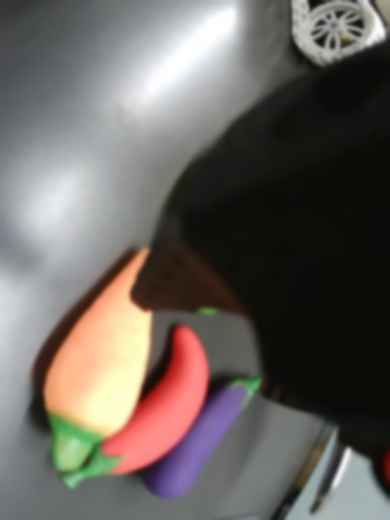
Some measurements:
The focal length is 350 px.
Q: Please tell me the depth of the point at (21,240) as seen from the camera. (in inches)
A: 6.6
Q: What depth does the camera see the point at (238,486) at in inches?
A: 13.3
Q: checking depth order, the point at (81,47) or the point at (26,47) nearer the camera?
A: point at (26,47)
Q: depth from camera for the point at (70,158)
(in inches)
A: 7.1
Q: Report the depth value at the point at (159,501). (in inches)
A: 9.9
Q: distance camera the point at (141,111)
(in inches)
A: 8.1
